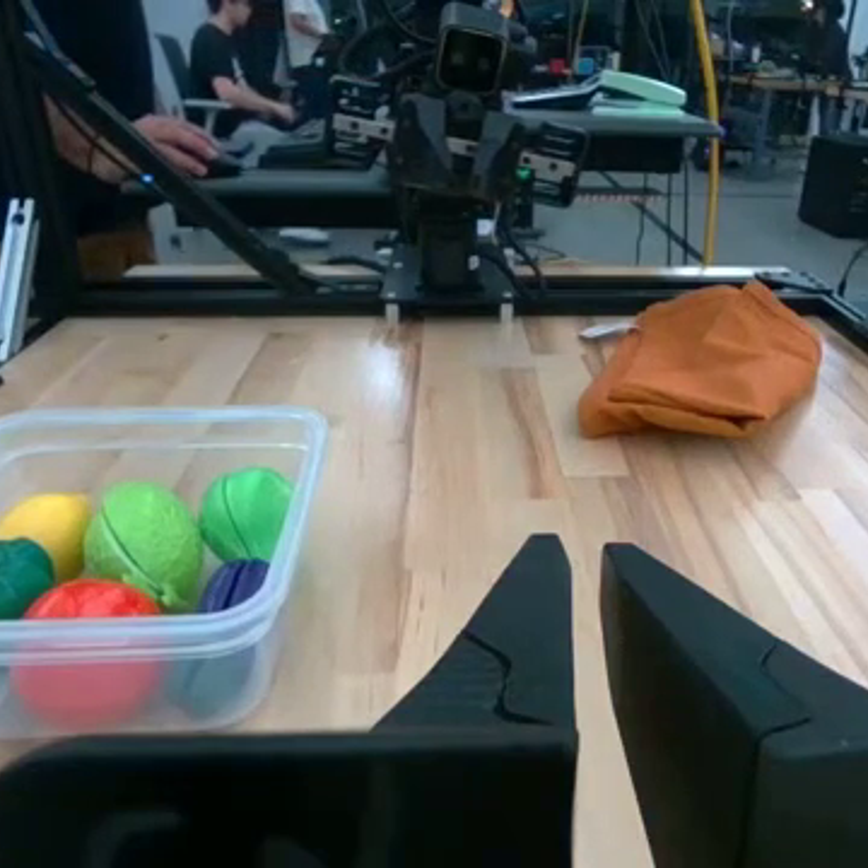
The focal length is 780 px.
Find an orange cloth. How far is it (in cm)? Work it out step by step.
Location: (712, 365)
Opposite edges: (613, 359), (820, 359)
Span in the image = 820 − 613 = 207 px
Actual span ≈ 16.5 cm
Distance = focal length × actual span ÷ span in the image = 780 × 16.5 ÷ 207 = 62.2 cm
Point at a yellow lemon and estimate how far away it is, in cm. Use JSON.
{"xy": [49, 517], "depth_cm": 35.5}
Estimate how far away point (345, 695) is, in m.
0.320
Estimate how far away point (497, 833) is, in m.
0.037
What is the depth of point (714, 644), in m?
0.074
